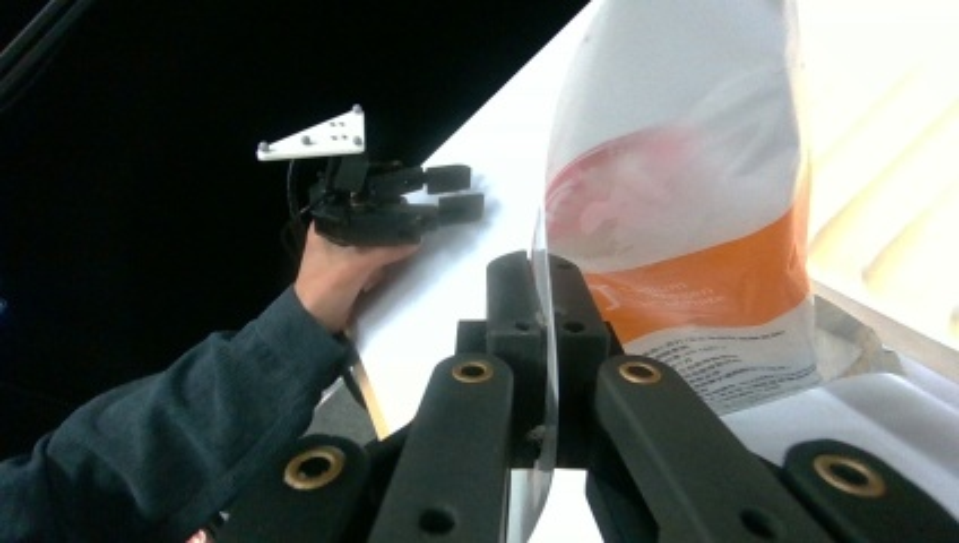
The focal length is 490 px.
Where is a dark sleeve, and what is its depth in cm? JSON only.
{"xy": [145, 464], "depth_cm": 39.1}
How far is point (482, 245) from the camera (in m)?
0.412
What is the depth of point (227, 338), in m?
0.424
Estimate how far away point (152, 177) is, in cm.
85.0
